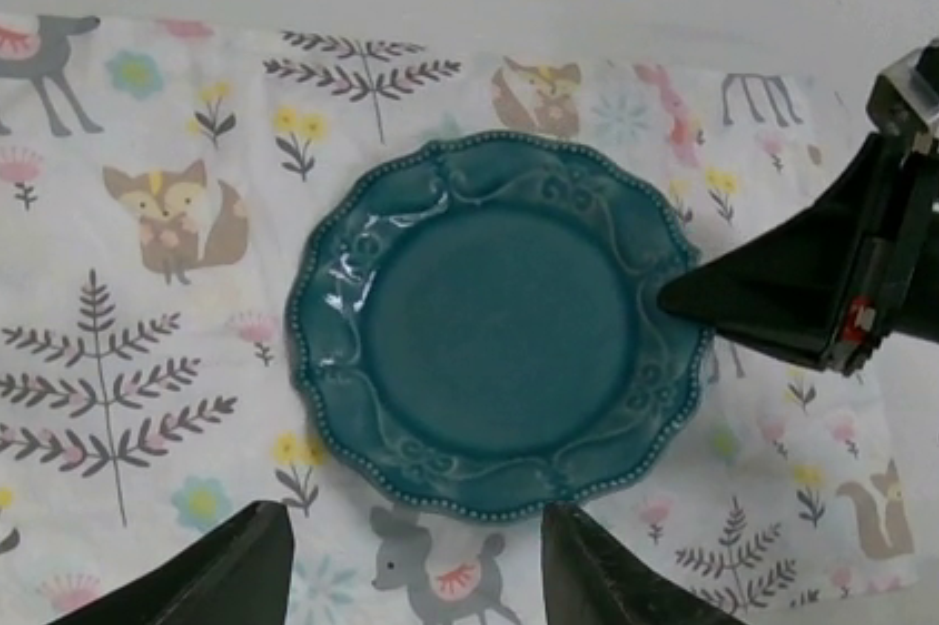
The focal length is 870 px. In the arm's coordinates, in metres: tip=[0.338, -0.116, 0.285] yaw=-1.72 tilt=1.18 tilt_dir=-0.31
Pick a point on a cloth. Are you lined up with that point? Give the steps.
Cloth: at (119, 183)
Where the gripper would land if lowered straight down: (218, 603)
Offset right in the picture ≈ -0.059 m
Offset up in the picture ≈ 0.195 m
Picture right, in the arm's axes = (cos(yaw), sin(yaw)) = (cos(-1.72), sin(-1.72)) = (-0.149, -0.989)
Picture up, in the arm's axes = (-sin(yaw), cos(yaw)) = (0.989, -0.149)
Move = offset right * picture right + offset up * picture up = -0.059 * (-0.149, -0.989) + 0.195 * (0.989, -0.149) = (0.202, 0.029) m
Goal = tip + move = (0.338, -0.116) + (0.202, 0.029) = (0.540, -0.087) m
Length of the move = sqrt(0.202^2 + 0.029^2) = 0.204 m
Lined up (within 0.02 m)? 0.204 >= 0.02, so no
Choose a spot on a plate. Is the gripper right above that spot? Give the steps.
Plate: at (490, 361)
Where the gripper would land if lowered straight down: (218, 603)
Offset right in the picture ≈ 0.131 m
Offset up in the picture ≈ 0.125 m
Picture right, in the arm's axes = (cos(yaw), sin(yaw)) = (cos(-1.72), sin(-1.72)) = (-0.149, -0.989)
Picture up, in the arm's axes = (-sin(yaw), cos(yaw)) = (0.989, -0.149)
Move = offset right * picture right + offset up * picture up = 0.131 * (-0.149, -0.989) + 0.125 * (0.989, -0.149) = (0.104, -0.148) m
Goal = tip + move = (0.338, -0.116) + (0.104, -0.148) = (0.442, -0.264) m
Length of the move = sqrt(0.104^2 + (-0.148)^2) = 0.181 m
Lined up (within 0.02 m)? 0.181 >= 0.02, so no
